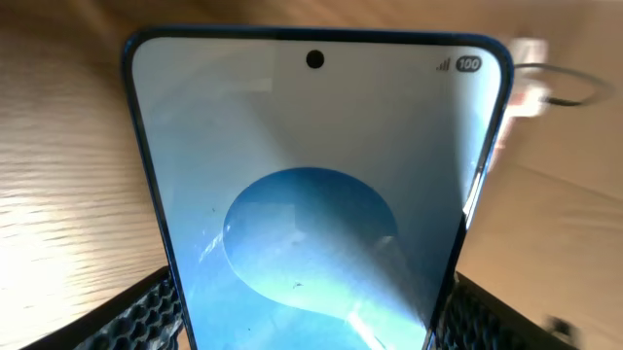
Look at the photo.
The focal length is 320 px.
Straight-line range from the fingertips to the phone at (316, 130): 0.051m.
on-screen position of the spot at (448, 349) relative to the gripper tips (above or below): Below.
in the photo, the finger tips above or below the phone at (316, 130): Below.
